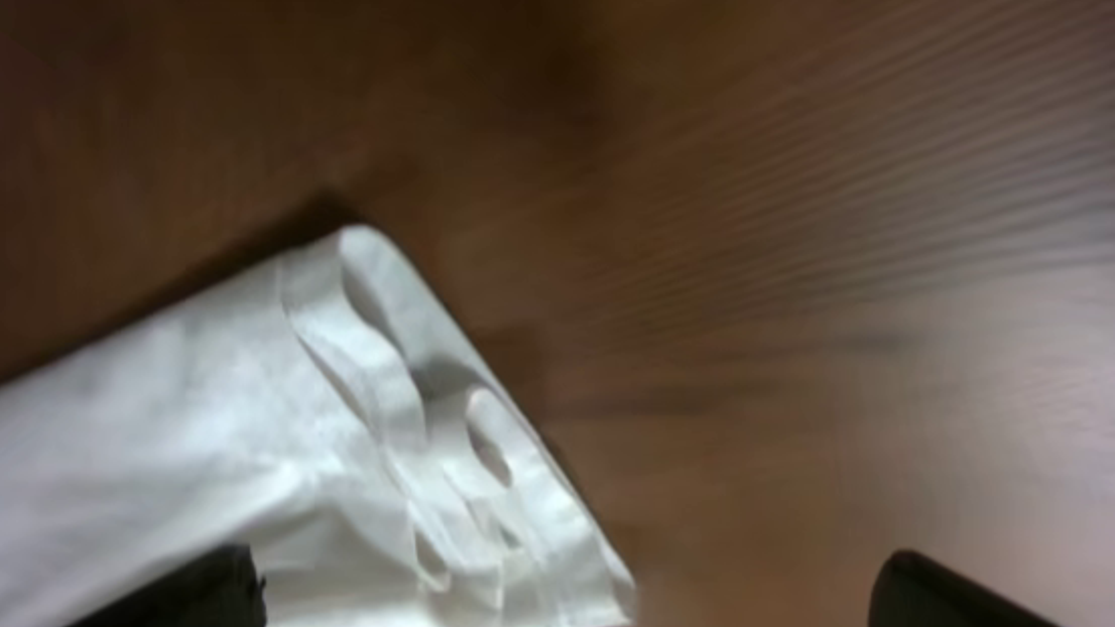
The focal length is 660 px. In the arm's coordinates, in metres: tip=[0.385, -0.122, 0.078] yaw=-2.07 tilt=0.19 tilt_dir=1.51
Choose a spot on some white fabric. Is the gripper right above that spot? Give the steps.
White fabric: pixel (287, 422)
Where the gripper would land: (625, 311)
Offset right in the image ~ -0.107 m
Offset up in the image ~ -0.049 m
Image right, in the arm's axes = (cos(yaw), sin(yaw)) = (cos(-2.07), sin(-2.07)) = (-0.479, -0.878)
Image up, in the arm's axes = (-sin(yaw), cos(yaw)) = (0.878, -0.479)
Move = offset right * image right + offset up * image up = -0.107 * (-0.479, -0.878) + (-0.049) * (0.878, -0.479) = (0.008, 0.117) m
Goal = tip + move = (0.385, -0.122) + (0.008, 0.117) = (0.393, -0.005) m
Length of the move = sqrt(0.008**2 + 0.117**2) = 0.117 m
Lined up (within 0.02 m)? 0.117 >= 0.02, so no
